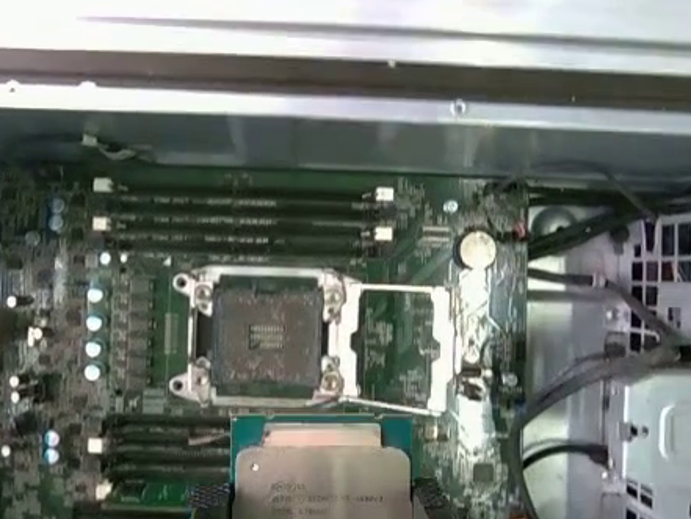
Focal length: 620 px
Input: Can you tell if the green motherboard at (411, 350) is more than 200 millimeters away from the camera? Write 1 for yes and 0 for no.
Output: 1
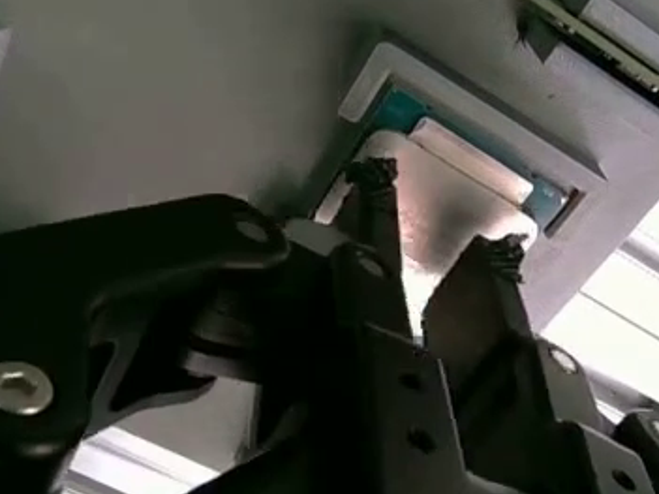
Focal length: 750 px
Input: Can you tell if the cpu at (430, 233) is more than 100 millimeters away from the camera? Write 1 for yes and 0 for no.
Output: 1
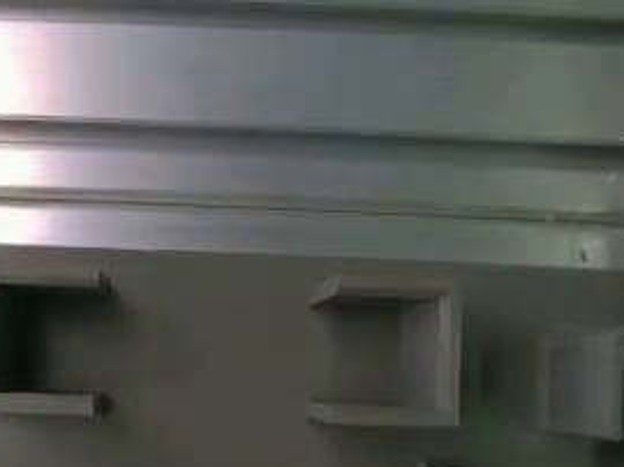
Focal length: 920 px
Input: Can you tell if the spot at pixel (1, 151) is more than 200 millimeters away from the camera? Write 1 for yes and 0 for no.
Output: 1
